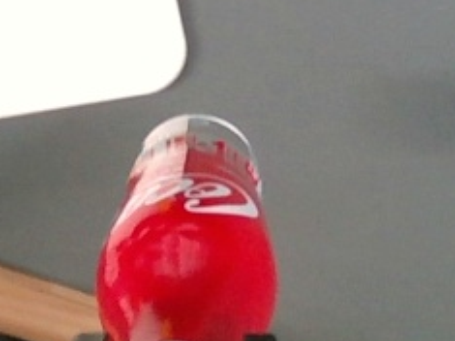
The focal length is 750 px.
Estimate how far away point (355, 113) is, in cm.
53.5
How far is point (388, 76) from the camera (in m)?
0.53
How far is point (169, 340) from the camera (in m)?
0.17
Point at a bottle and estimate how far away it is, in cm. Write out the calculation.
Position in the image: (186, 247)
Endpoints: (101, 318), (272, 318)
Apparent size = 272 - 101 = 171 px
Physical size: about 4.6 cm
Depth = focal length * physical size / apparent size = 750 * 4.6 / 171 = 20.2 cm
